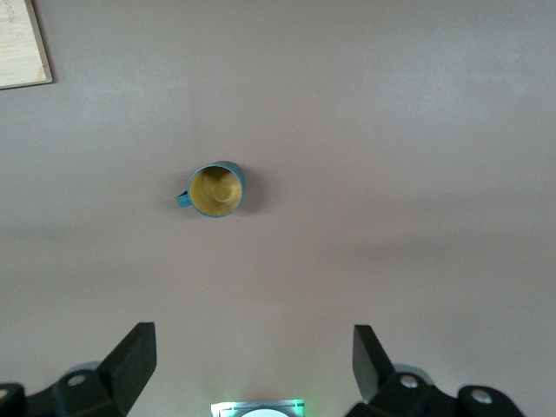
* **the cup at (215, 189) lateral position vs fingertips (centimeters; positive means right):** -9.8
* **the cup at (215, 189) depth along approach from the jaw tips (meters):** 0.437
